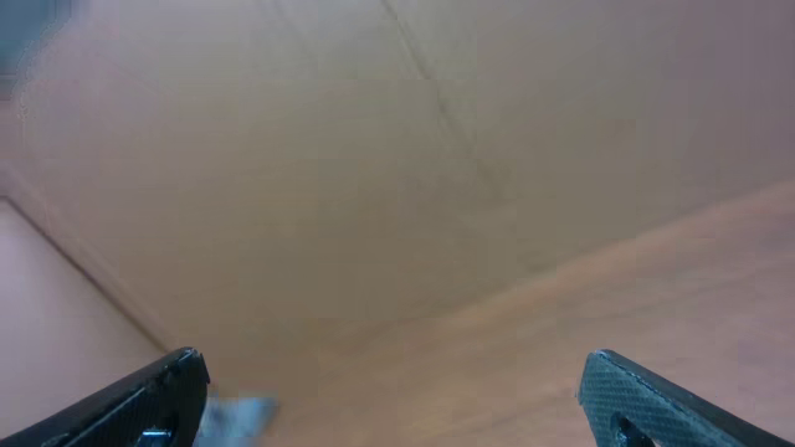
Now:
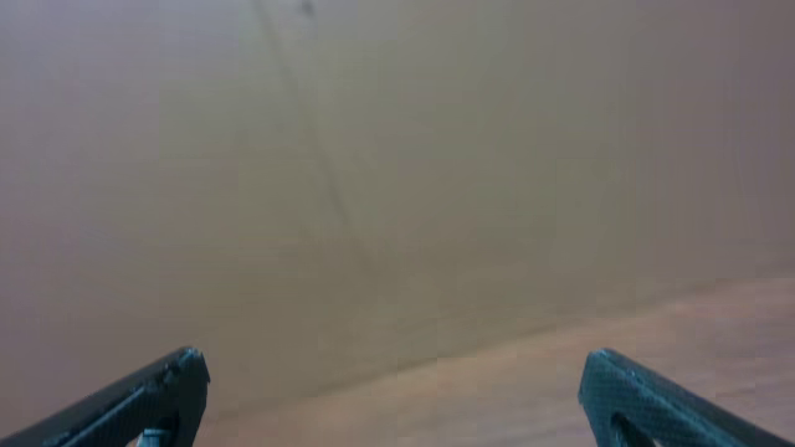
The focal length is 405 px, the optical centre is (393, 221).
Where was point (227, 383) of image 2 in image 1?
[358, 295]
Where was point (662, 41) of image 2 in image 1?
out of view
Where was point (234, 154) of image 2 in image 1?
[331, 74]
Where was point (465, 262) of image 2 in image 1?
[563, 137]
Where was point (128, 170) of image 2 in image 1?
[256, 109]
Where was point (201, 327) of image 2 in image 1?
[330, 243]
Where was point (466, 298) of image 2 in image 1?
[571, 177]
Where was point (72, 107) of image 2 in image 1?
[212, 65]
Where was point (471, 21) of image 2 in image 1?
out of view
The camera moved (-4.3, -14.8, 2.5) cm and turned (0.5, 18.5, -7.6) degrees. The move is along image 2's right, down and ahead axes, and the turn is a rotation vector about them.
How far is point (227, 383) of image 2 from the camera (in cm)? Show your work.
Same point in image 1: (358, 295)
Lens distortion: small
Corrected for the turn = (358, 295) rotated by (-0.5, -18.5, 7.6) degrees = (207, 290)
Disparity in y = 290 - 383 = -93 px
Pixels from centre = 290 - 221 = 69 px
Depth = (focal length * move down - pixels from centre * move ahead) / disparity = (405 * (-14.8) - 69 * 2.5) / (-93) = (-5994 - 172.5) / (-93) = -6166.5 / (-93) = 66.3 cm
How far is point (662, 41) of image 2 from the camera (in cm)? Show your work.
Same point in image 1: out of view, so can't triangulate
Estimated depth ~ 45.9 cm
